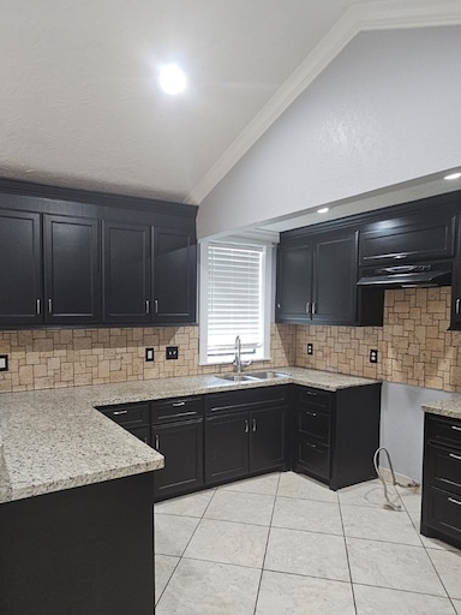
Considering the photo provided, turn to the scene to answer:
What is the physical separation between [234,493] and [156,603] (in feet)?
4.52

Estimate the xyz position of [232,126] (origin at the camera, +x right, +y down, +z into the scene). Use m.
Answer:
(0.00, -1.16, 2.81)

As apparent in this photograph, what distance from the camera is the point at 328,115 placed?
7.56ft

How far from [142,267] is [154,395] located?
1.02m

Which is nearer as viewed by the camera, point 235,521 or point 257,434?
point 235,521

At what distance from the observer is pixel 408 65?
1907 millimetres

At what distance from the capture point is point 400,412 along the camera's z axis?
3686mm

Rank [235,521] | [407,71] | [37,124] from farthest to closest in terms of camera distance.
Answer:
[235,521] → [37,124] → [407,71]

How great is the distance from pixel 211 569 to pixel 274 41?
289cm

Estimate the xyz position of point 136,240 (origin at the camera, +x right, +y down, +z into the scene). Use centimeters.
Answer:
(-75, -51, 330)

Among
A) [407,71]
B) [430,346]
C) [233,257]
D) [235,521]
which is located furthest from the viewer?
[233,257]

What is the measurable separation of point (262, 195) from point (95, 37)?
1262 millimetres

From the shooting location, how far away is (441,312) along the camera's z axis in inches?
134

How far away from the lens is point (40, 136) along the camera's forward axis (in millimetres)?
2509

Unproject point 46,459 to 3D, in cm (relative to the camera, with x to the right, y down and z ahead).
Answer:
(-75, 62, 161)

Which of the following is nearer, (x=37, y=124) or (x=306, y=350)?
(x=37, y=124)

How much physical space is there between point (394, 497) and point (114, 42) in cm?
363

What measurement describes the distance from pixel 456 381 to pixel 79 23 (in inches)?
131

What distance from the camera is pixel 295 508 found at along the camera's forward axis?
3.12m

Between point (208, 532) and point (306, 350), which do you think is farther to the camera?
point (306, 350)

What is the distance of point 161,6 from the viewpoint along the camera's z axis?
1940 mm

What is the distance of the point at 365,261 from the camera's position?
358 centimetres

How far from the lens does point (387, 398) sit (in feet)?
12.4
